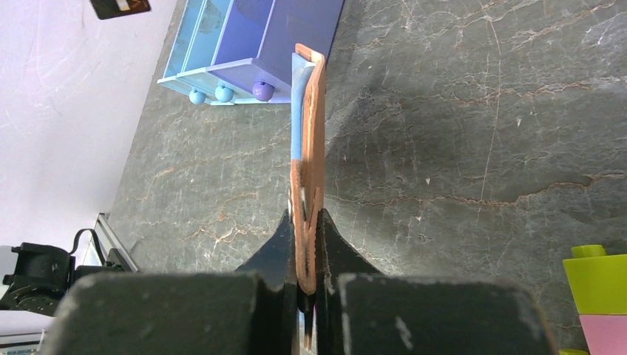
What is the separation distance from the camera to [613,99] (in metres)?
0.14

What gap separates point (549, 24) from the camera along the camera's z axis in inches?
6.66

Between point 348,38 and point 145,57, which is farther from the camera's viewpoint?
point 145,57

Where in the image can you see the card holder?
(309, 148)

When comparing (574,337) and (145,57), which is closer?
(574,337)

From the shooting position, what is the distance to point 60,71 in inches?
25.81

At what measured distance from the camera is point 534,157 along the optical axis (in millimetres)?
160

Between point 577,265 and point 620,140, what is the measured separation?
6.5 centimetres

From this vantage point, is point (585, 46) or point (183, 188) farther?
point (183, 188)

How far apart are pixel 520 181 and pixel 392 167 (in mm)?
76

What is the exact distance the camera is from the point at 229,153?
381 mm

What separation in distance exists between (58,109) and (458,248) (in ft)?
2.63

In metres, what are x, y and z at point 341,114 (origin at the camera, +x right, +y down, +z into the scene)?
(0.024, -0.053, 0.265)

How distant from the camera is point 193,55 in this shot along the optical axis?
13.68 inches

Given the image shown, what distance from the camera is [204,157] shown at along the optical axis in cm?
42.8

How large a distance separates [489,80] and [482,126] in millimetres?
28

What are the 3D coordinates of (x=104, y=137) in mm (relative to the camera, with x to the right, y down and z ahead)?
(-474, -95, 725)

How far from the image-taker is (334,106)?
272mm
